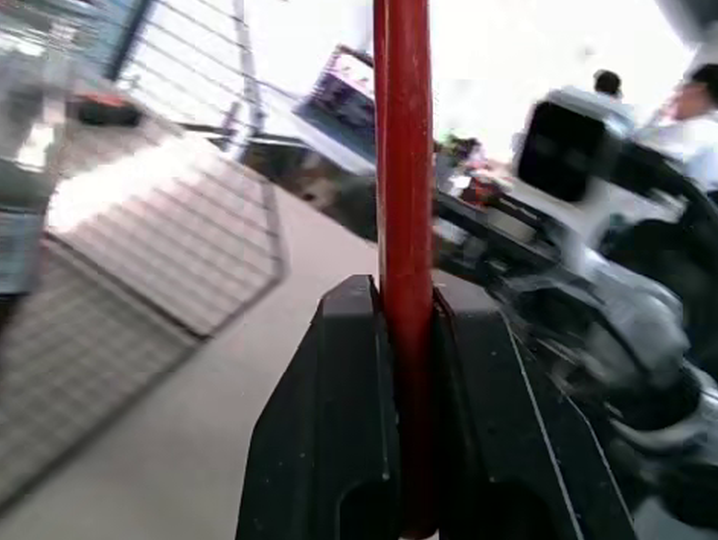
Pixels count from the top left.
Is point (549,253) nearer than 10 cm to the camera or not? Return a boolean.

False

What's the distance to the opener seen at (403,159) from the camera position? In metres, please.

0.075 m

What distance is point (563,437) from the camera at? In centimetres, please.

6.3 cm

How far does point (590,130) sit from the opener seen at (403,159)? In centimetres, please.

20.2 cm

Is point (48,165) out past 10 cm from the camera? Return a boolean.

True

